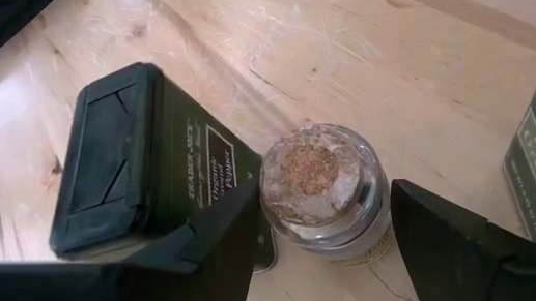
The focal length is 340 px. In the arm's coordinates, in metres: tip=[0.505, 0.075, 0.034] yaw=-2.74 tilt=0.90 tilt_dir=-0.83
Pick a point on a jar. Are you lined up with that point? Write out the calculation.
Jar: at (325, 184)
Where the gripper would land if it went straight down: (329, 198)
Gap right in the picture ≈ 0.004 m
Gap up in the picture ≈ -0.002 m
Picture right, in the arm's axes = (cos(yaw), sin(yaw)) = (cos(-2.74), sin(-2.74)) = (-0.920, -0.391)
Picture up, in the arm's axes = (-sin(yaw), cos(yaw)) = (0.391, -0.920)
Move = gap right × picture right + gap up × picture up = 0.004 × (-0.920, -0.391) + (-0.002) × (0.391, -0.920) = (-0.004, 0.000) m
Target = tip + move = (0.505, 0.075) + (-0.004, 0.000) = (0.501, 0.075) m
Length of the move = √((-0.004)² + 0.000²) = 0.004 m
Lined up (within 0.02 m)? 0.004 < 0.02, so yes
